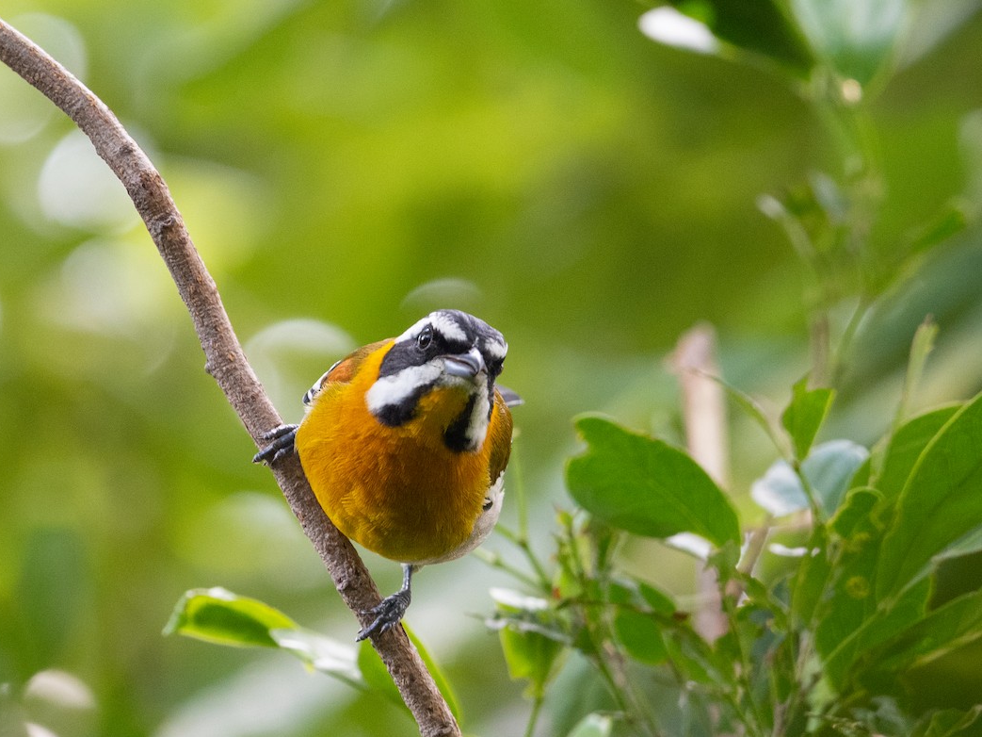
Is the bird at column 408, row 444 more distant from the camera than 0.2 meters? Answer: Yep.
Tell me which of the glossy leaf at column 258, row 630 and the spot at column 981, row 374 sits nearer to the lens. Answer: The glossy leaf at column 258, row 630 is closest.
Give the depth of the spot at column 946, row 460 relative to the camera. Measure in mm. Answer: 304 millimeters, roughly.
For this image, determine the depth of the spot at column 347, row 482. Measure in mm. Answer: Close to 390 millimeters.
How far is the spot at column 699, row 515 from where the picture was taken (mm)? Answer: 322 millimeters or so.
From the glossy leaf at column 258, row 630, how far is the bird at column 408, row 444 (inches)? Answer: roughly 3 inches
